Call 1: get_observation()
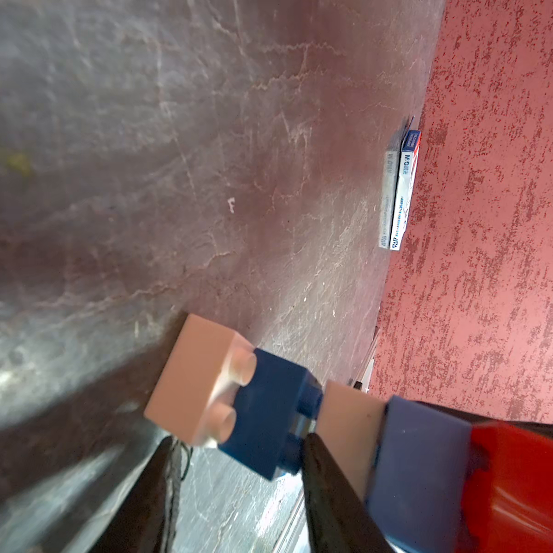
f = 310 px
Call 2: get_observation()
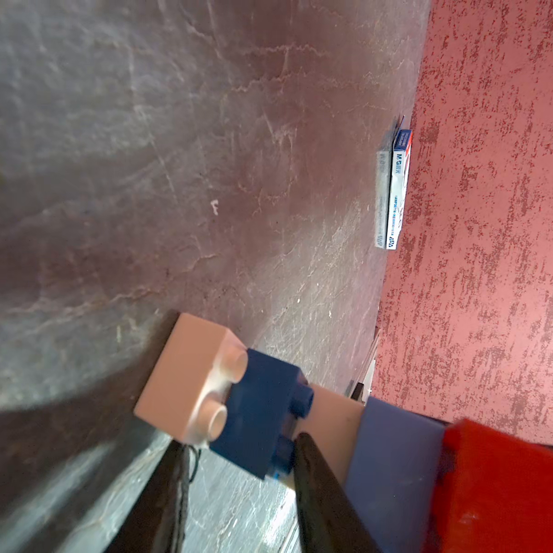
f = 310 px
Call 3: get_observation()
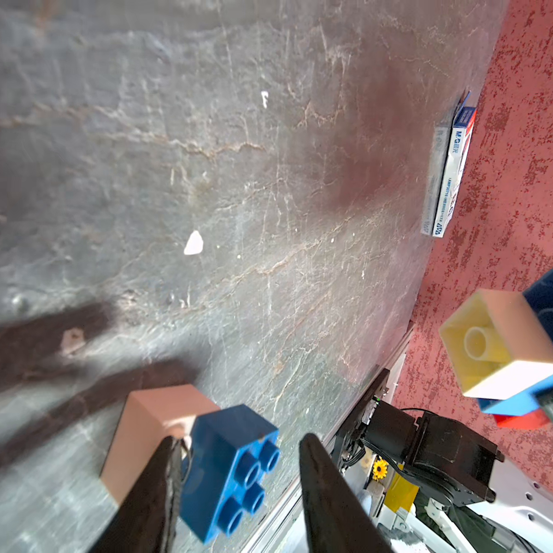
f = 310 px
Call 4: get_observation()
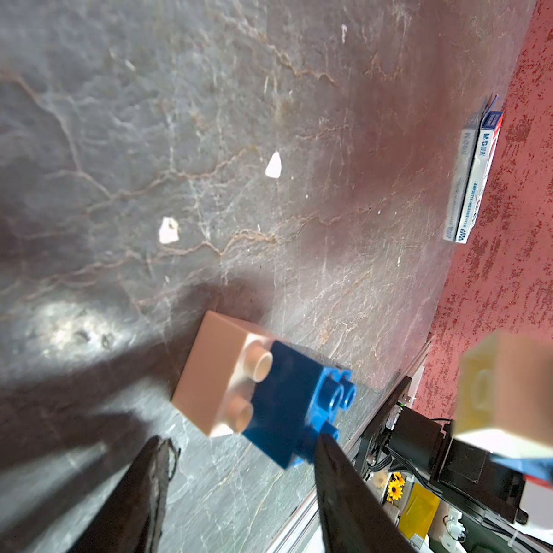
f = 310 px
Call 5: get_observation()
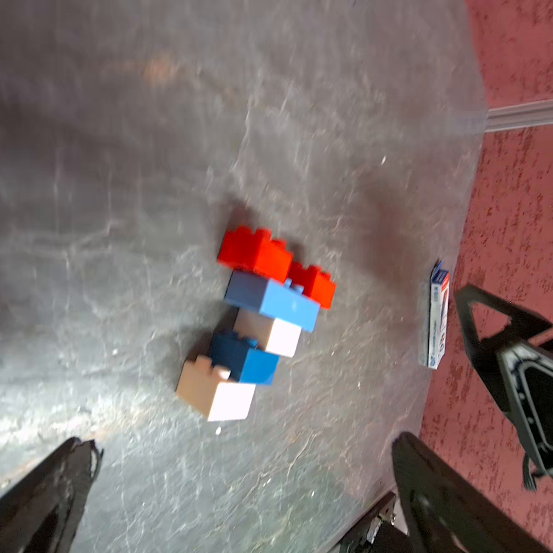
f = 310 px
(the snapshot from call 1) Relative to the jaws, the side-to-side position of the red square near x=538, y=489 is 5.9 centimetres right.
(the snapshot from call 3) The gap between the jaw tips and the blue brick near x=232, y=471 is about 1.2 centimetres.
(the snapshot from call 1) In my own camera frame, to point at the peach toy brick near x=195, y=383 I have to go up.
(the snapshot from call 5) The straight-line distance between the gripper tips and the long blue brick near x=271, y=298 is 9.9 centimetres.
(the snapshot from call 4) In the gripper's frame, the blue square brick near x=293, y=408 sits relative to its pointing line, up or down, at 0.9 centimetres up.
